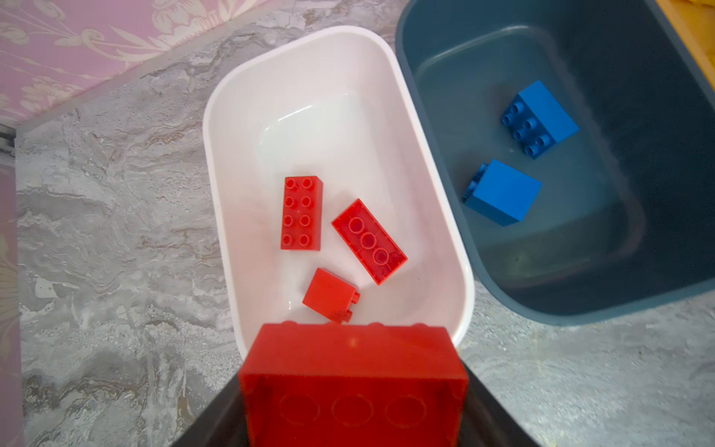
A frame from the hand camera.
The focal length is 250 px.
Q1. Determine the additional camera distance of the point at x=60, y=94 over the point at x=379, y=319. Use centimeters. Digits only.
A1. 12.3

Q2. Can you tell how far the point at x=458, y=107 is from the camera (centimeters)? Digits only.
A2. 23.7

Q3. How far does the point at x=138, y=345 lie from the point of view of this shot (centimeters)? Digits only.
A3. 25.6

